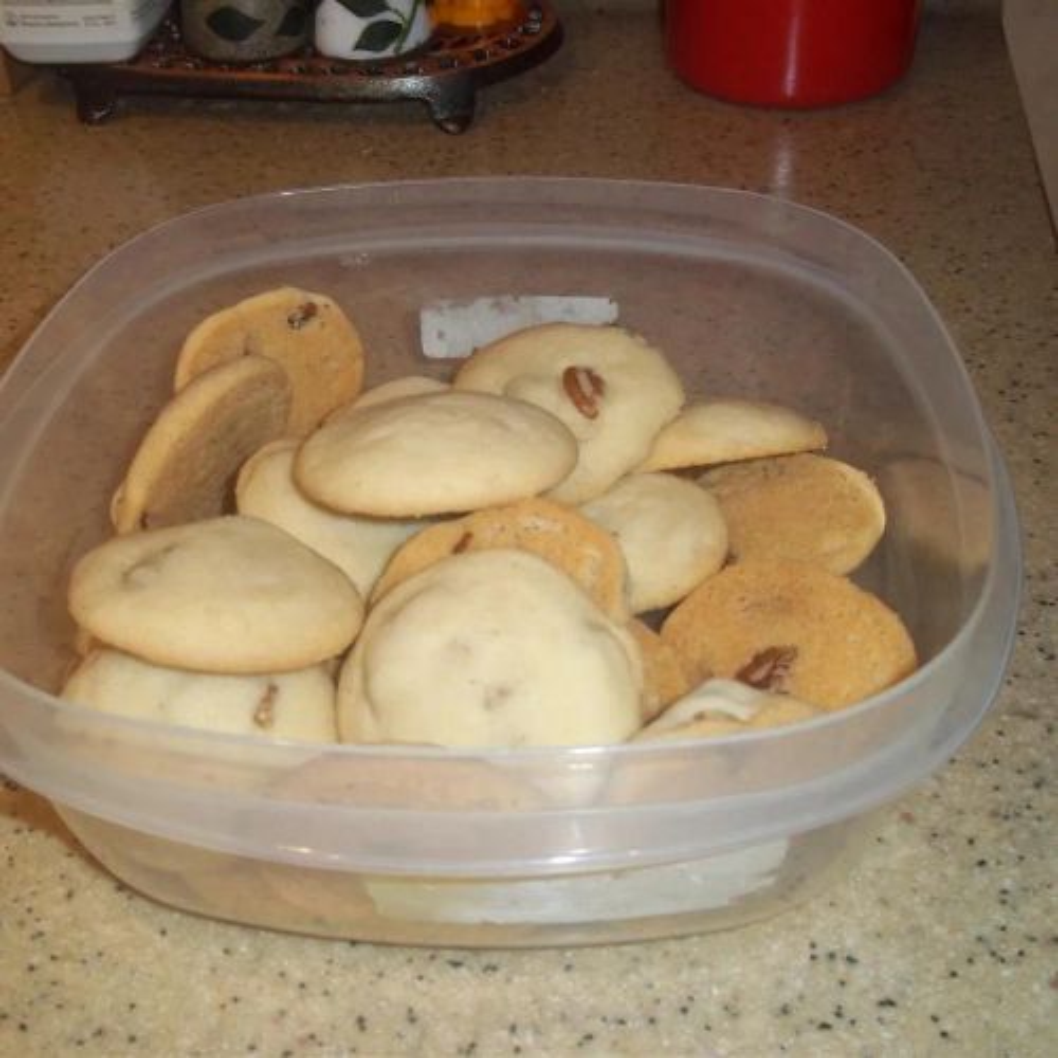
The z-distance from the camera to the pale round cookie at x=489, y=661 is eighteen inches.
